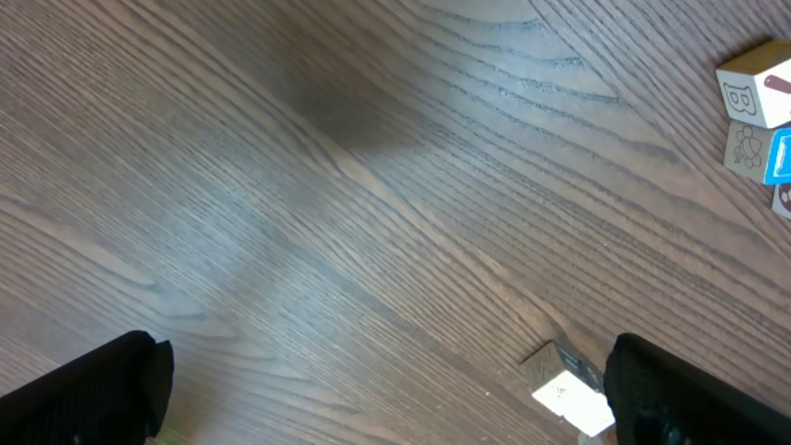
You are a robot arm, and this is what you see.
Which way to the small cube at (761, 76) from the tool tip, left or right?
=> Pretty sure it's right.
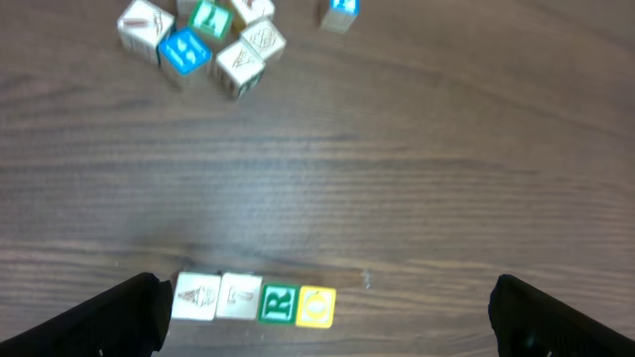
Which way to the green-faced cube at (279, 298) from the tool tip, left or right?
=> Pretty sure it's left.
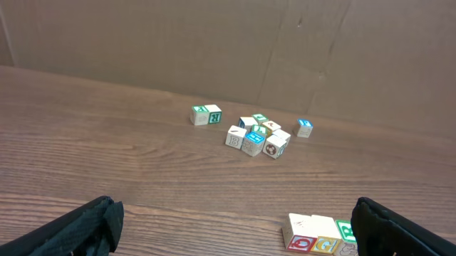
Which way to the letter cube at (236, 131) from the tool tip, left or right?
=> Pretty sure it's right.
